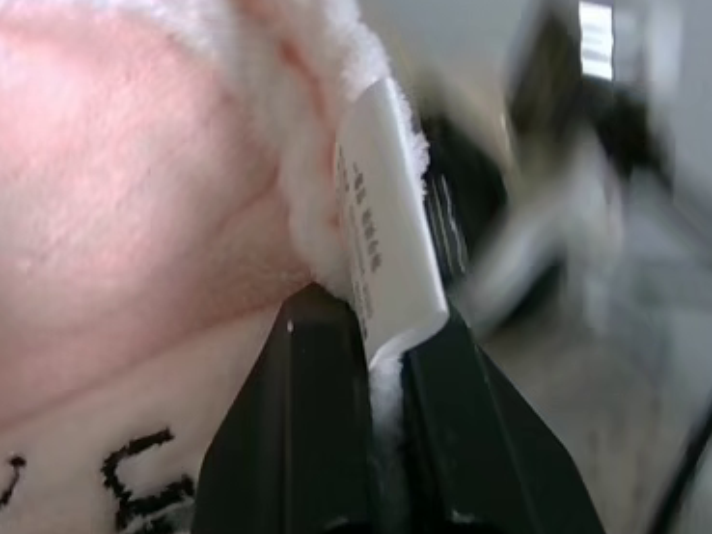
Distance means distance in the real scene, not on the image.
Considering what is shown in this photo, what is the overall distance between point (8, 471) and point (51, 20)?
0.206ft

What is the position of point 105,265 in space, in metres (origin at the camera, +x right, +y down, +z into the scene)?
(-0.038, 0.000, 0.111)

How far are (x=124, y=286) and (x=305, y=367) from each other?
0.05 meters

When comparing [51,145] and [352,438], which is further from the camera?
[51,145]

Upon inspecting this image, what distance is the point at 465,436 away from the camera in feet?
0.22

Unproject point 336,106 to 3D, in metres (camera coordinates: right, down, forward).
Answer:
(-0.002, -0.020, 0.092)

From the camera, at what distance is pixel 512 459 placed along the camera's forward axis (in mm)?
67

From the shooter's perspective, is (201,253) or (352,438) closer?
(352,438)

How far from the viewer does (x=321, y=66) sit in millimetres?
93

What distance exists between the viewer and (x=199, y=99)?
0.357 feet

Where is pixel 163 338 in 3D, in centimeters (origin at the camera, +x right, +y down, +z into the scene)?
(-2.8, 1.0, 11.0)

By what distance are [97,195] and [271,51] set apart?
0.112 feet

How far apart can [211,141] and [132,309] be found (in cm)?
2.8

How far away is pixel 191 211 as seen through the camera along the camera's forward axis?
0.11 meters

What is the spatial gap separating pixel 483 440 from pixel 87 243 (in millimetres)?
69

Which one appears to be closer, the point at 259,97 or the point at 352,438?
the point at 352,438

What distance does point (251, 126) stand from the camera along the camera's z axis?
0.11 m

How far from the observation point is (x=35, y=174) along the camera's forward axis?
11.0 centimetres

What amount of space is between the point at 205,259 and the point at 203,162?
1.4cm

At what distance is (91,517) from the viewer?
3.38 inches

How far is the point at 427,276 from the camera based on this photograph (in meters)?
0.07
